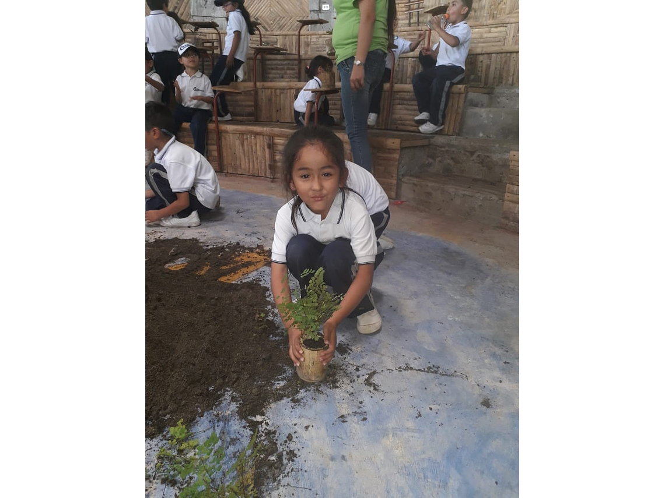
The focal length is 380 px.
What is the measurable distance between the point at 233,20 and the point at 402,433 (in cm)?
142

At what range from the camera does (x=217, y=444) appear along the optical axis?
70 cm

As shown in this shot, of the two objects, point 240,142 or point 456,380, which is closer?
point 456,380

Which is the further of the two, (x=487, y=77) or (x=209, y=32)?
(x=209, y=32)

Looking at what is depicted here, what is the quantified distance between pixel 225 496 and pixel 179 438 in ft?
0.44

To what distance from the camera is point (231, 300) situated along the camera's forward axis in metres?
1.19

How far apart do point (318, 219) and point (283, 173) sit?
0.17 metres

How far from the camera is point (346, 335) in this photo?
102cm

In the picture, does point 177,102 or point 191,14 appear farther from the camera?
point 191,14

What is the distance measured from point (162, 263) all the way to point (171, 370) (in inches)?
27.1

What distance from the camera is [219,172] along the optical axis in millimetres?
1608

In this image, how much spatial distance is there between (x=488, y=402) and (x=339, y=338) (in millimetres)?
383

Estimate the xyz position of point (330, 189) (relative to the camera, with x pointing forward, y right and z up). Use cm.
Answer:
(77, 0, 12)

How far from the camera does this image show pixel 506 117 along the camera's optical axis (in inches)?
79.5

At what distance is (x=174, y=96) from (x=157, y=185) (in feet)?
1.87

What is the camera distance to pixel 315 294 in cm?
78

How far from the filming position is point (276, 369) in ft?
2.91

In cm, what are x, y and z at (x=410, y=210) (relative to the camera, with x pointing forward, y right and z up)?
(176, 36, 18)

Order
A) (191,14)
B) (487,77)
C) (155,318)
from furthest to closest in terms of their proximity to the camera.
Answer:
(191,14), (487,77), (155,318)

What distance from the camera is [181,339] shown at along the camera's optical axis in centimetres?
100

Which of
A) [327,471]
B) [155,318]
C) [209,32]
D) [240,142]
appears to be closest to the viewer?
[327,471]

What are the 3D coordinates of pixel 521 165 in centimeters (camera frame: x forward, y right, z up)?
(49, 24, 11)

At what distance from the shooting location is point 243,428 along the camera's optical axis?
0.73 m
